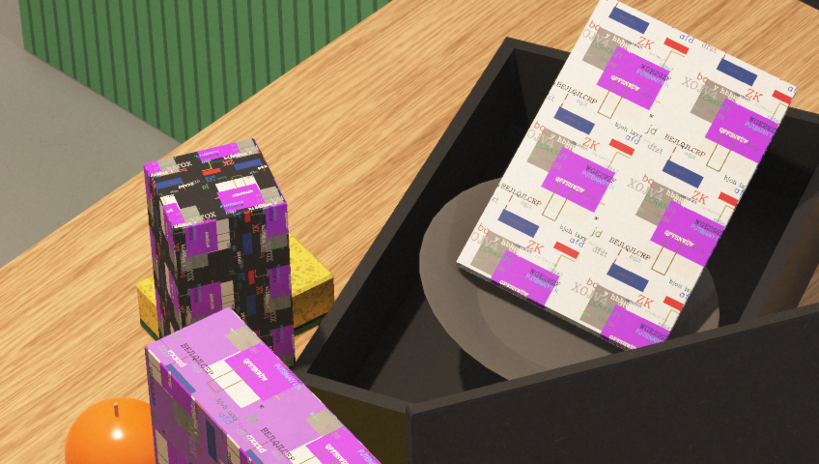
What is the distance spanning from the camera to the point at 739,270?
7.307ft

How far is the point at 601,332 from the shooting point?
209.3cm

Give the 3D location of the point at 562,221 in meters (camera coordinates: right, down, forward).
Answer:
(0.100, -0.007, 2.116)

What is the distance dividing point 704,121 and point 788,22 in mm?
330

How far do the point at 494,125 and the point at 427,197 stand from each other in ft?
0.418

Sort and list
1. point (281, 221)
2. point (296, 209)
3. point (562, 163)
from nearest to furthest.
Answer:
point (281, 221) → point (562, 163) → point (296, 209)

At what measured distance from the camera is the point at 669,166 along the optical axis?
2125 millimetres

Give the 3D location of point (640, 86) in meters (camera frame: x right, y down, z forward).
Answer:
(0.154, -0.097, 2.143)

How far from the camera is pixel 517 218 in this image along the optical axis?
211.7cm

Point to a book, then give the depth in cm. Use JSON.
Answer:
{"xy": [627, 177], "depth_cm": 212.4}

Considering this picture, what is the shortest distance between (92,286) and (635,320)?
39.0cm

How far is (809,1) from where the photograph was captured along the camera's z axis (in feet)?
11.995

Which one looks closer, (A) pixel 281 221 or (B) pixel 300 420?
(B) pixel 300 420

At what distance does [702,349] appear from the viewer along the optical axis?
152.9 centimetres

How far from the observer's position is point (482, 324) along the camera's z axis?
209.7 cm

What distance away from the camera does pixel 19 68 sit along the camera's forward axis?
3.609 meters

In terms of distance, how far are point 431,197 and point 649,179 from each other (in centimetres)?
16.6

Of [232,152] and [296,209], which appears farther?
[296,209]
